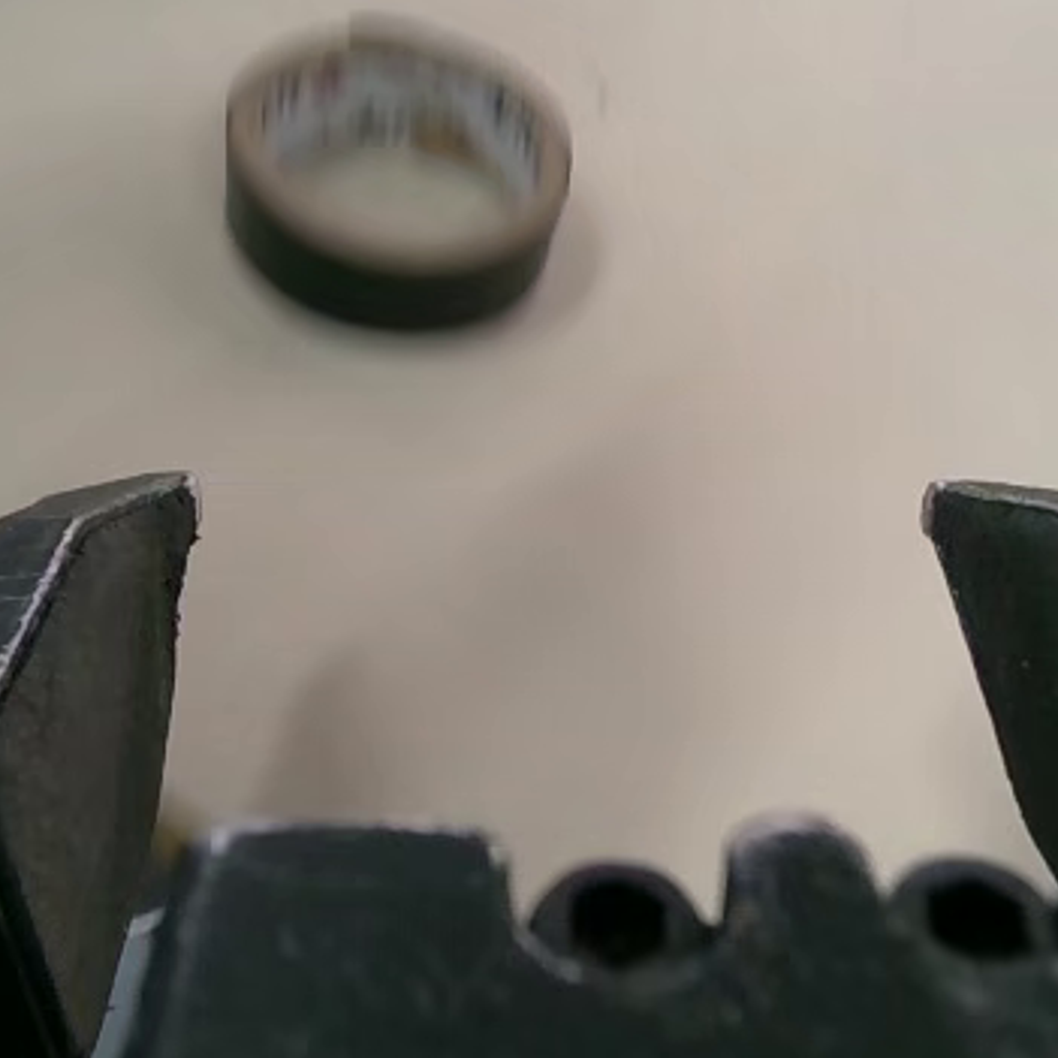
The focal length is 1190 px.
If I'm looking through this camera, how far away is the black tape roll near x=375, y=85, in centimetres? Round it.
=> 19
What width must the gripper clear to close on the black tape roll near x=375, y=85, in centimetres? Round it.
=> 5
